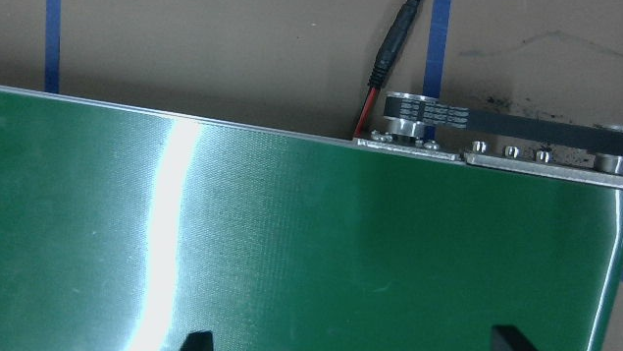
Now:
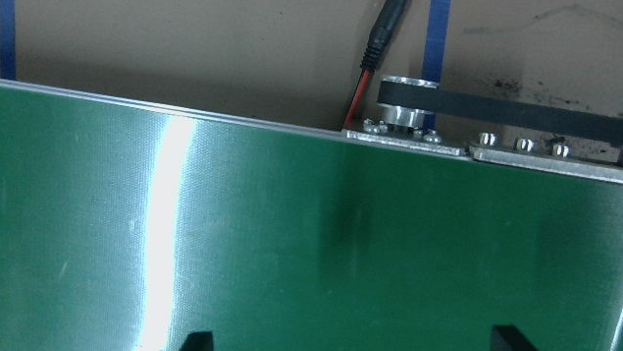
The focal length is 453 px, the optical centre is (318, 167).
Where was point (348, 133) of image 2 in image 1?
[359, 141]
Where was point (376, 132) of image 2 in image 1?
[382, 140]
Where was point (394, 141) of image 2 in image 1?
[398, 147]
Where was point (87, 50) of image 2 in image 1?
[124, 69]
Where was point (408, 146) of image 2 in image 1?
[410, 152]
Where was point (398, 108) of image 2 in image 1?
[402, 120]
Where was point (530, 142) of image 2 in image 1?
[516, 149]
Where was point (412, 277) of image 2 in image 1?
[414, 268]
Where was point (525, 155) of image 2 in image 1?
[511, 160]
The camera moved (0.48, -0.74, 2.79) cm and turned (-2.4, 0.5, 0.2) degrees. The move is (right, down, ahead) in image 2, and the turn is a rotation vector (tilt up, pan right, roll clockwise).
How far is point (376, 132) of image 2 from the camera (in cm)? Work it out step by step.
Same point in image 1: (382, 140)
Lens distortion: small
With the camera's turn undone = (382, 140) rotated by (2.4, -0.5, -0.2) degrees = (378, 121)
Disparity in y = 121 - 132 = -11 px
Pixels from centre = 121 - 167 = -46 px
Depth = (focal length · move down - pixels from centre · move ahead) / disparity = (453 · (-0.74) - (-46) · 2.79) / (-11) = (-335.22 - (-128.34)) / (-11) = -206.88 / (-11) = 18.8 cm
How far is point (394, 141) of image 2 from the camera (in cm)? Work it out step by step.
Same point in image 1: (398, 147)
Lens distortion: small
With the camera's turn undone = (398, 147) rotated by (2.4, -0.5, -0.2) degrees = (394, 128)
Disparity in y = 128 - 141 = -13 px
Pixels from centre = 128 - 167 = -39 px
Depth = (focal length · move down - pixels from centre · move ahead) / disparity = (453 · (-0.74) - (-39) · 2.79) / (-13) = (-335.22 - (-108.81)) / (-13) = -226.41 / (-13) = 17.4 cm
